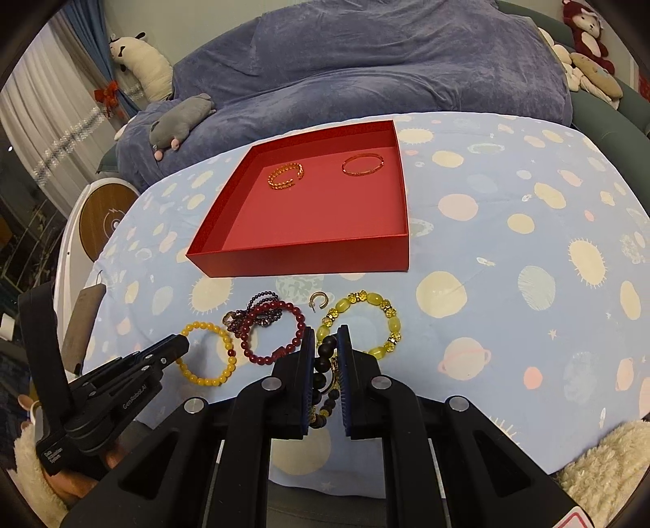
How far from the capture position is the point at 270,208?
34.1cm

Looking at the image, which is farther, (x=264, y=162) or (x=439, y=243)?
(x=264, y=162)

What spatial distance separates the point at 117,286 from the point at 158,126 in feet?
3.31

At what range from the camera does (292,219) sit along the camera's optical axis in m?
0.31

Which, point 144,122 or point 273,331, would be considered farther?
point 144,122

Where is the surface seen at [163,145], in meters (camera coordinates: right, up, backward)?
(-0.816, 0.643, -0.947)

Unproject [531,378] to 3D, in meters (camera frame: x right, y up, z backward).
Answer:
(0.164, -0.084, -0.138)

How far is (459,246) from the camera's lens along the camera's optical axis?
0.739 feet

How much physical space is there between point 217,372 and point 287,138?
1.157 feet

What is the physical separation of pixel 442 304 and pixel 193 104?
1473 millimetres

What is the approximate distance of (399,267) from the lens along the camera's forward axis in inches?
8.76

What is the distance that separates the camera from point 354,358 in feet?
0.31

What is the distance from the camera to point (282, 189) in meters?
0.36

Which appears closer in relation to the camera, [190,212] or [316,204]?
[316,204]

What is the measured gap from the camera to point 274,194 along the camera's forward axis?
1.173ft

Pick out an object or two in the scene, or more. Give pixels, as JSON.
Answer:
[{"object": "dark bead bracelet", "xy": [323, 357]}, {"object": "yellow bead bracelet", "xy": [209, 353]}]

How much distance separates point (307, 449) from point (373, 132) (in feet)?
1.32

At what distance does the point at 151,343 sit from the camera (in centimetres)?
26.4
